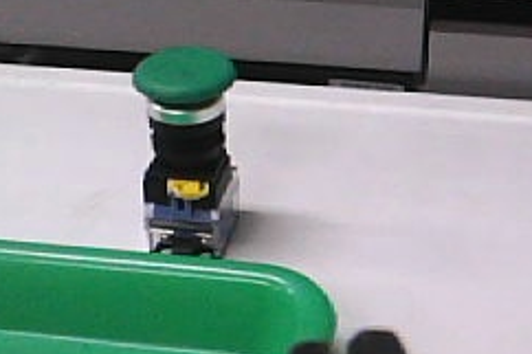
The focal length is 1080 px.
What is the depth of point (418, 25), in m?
0.54
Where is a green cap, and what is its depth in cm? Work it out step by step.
Location: (181, 73)
Endpoints: (135, 76), (234, 76)
Size in the image = 234 − 135 = 99 px
Real size ≈ 3.6 cm
Distance from the camera = focal length × real size / size in the image = 1080 × 3.6 / 99 = 39.3 cm
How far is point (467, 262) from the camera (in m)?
0.43
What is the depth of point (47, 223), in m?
0.45
